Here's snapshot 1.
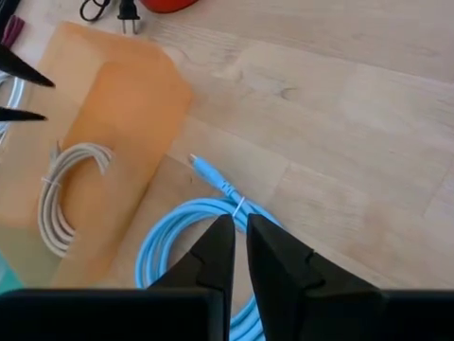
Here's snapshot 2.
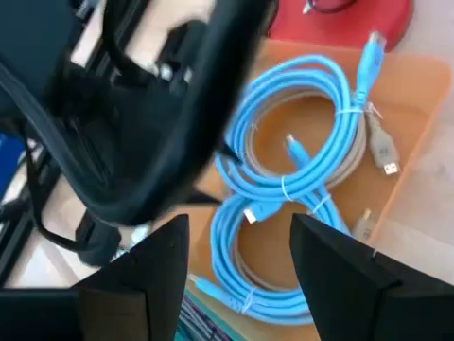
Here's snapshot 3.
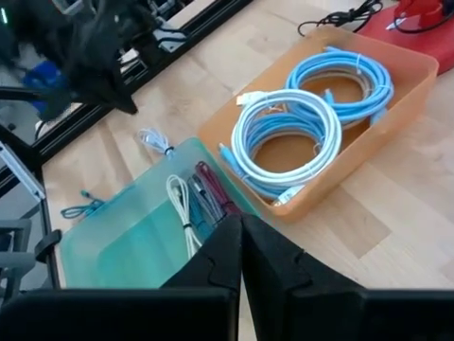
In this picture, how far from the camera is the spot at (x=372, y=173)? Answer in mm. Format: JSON {"value_mm": 387}
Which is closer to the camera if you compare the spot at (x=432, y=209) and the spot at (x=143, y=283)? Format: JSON {"value": "spot at (x=432, y=209)"}
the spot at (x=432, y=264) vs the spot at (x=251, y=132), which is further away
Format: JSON {"value": "spot at (x=251, y=132)"}
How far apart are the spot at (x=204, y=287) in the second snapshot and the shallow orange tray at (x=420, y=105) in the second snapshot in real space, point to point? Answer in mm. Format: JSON {"value_mm": 264}
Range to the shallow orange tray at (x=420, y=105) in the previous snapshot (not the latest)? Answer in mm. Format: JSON {"value_mm": 292}
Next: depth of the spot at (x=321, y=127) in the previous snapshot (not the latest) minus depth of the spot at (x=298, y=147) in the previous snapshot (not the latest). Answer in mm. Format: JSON {"value_mm": 48}
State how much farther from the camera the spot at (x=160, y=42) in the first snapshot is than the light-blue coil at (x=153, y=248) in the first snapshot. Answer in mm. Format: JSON {"value_mm": 87}
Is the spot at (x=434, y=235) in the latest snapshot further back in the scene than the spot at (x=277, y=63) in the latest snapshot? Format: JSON {"value": false}
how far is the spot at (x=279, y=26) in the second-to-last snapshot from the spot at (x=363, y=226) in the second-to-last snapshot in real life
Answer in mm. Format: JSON {"value_mm": 240}
